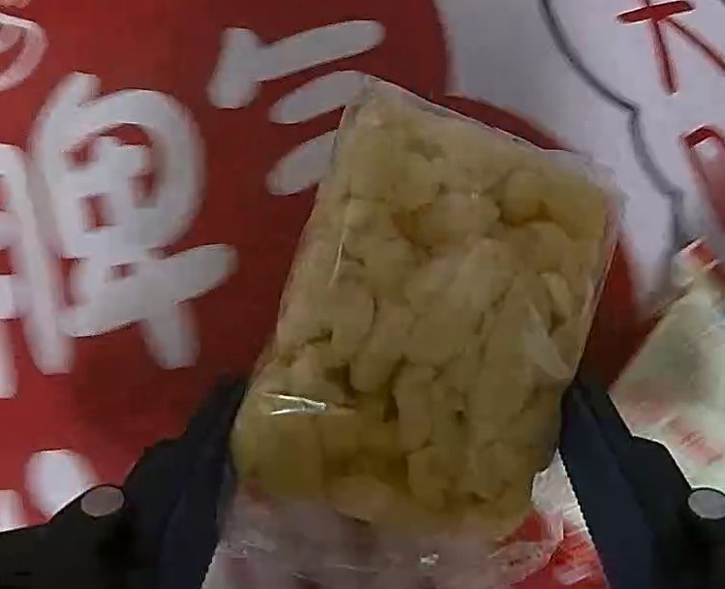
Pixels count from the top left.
As far as I can tell, pixel (618, 482) is 8 cm from the camera.
For pixel (218, 437) versus pixel (190, 16), the deeper object is pixel (190, 16).
In this image, the depth of pixel (468, 586) is roughly 12 cm.
Between pixel (490, 163) and pixel (113, 57), the one closer to the camera is pixel (490, 163).
In camera coordinates, pixel (549, 514) has a depth of 13 cm.
